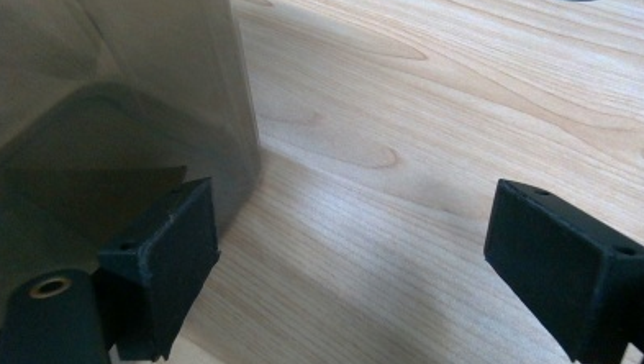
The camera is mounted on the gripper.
Measured from the camera, the spot at (556, 166) is 15 cm away.
The Euclidean distance from the spot at (533, 289) to the spot at (556, 166) measures 9 cm.
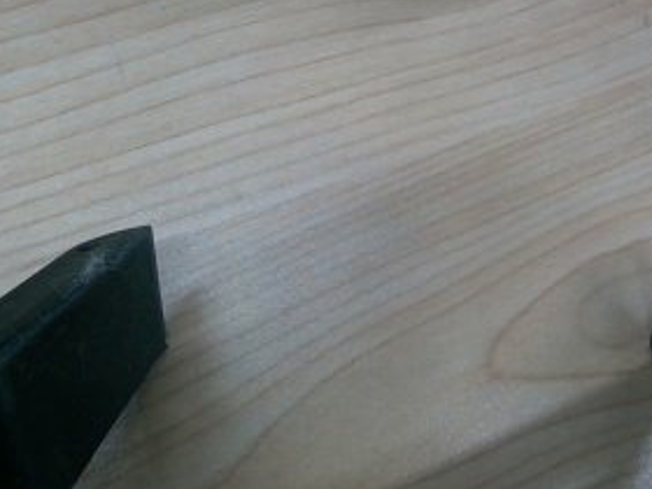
Measured from the camera, the spot at (241, 476) is 9 cm away.
The Euclidean distance from the spot at (611, 161) to the spot at (336, 336) measures 7 cm.
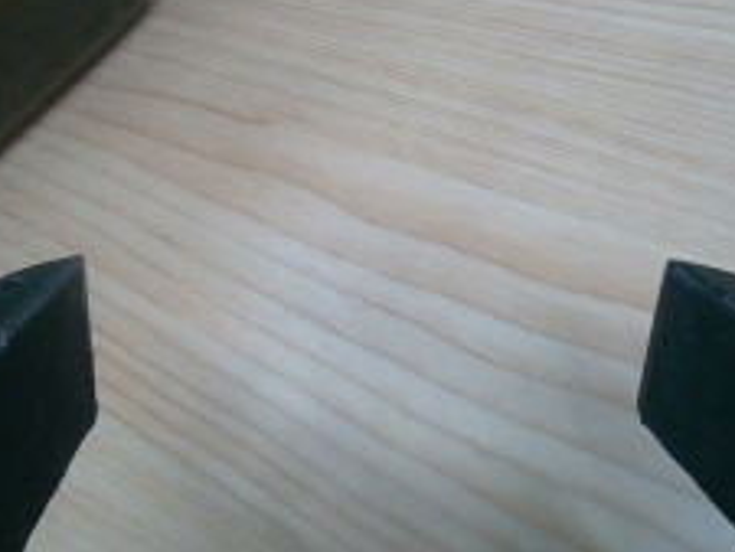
Measured from the camera, the spot at (171, 80) is 20 cm away.
The Euclidean distance from the spot at (240, 138) to the spot at (576, 282) measures 9 cm.
